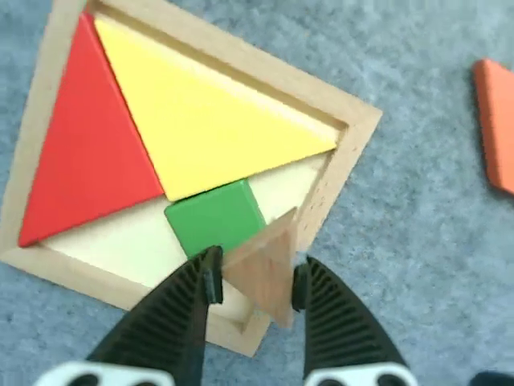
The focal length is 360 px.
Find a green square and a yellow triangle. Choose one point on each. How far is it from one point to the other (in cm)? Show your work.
Green square: pixel (222, 216), depth: about 14.4 cm
Yellow triangle: pixel (213, 132), depth: about 13.5 cm
Gap in the image plane: about 3.2 cm
Depth gap = 14.4 - 13.5 = 0.9 cm
Straight-line distance = sqrt(gap in the image plane^2 + depth gap^2) = sqrt(3.2^2 + 0.9^2) = 3.3 cm
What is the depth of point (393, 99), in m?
0.139
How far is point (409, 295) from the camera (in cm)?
16.3
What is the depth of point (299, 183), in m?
0.145
